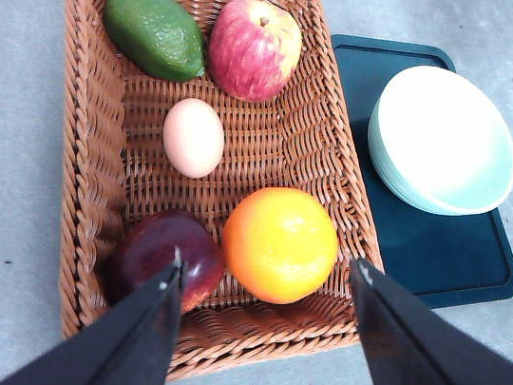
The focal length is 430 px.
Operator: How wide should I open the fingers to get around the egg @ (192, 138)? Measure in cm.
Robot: 4.3 cm
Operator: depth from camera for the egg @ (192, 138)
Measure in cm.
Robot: 29.9 cm
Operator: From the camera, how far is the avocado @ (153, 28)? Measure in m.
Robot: 0.306 m
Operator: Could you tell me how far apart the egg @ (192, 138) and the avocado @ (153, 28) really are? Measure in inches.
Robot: 3.3 in
